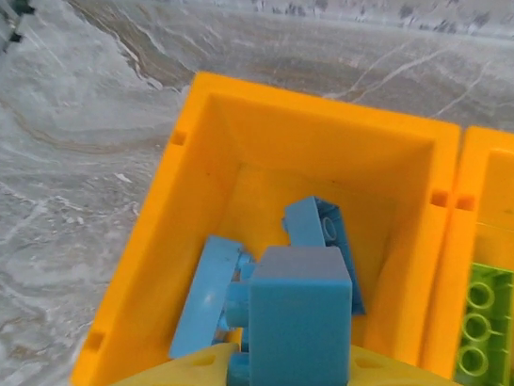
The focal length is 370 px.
The blue lego at (299, 340): how far above or below the gripper axis, as the wrist camera sees it (cm)? Leave out the unit. Positive means up.

2.4

What's the range from the camera to the blue lego at (299, 340) (cm)? Leave out the unit.

6.7

